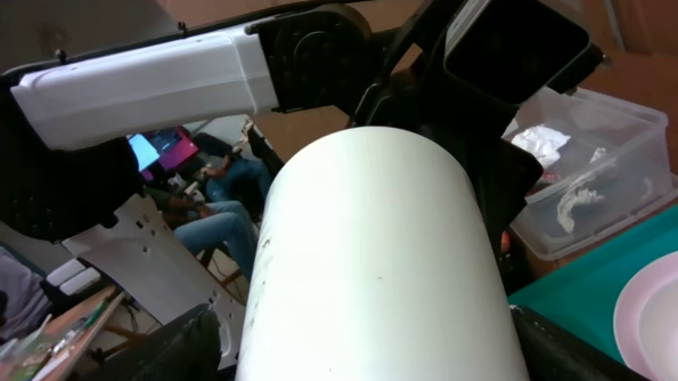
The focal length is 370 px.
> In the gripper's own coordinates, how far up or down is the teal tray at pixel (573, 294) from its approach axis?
You'd move 20.6cm down.
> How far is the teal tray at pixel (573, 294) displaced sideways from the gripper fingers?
About 23.4cm right, I think.
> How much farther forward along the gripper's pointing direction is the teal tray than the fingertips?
I'd say 25.3cm.
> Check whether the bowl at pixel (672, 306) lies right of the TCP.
Yes.
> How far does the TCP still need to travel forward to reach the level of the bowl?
19.0cm more.
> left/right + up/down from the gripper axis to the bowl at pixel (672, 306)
Move 28.3cm right and 16.5cm down.
